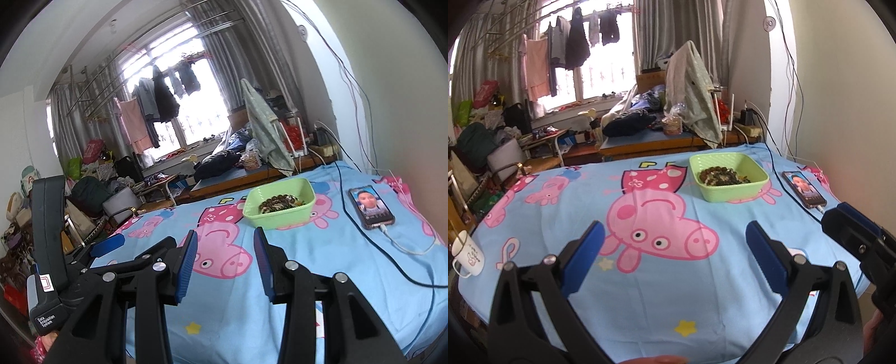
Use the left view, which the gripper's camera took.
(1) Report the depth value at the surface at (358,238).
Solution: 9.4 inches
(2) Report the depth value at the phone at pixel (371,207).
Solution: 10.8 inches
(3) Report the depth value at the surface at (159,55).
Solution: 58.3 inches
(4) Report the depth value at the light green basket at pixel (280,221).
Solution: 14.2 inches
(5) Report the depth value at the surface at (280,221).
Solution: 14.2 inches
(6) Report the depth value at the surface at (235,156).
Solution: 36.1 inches
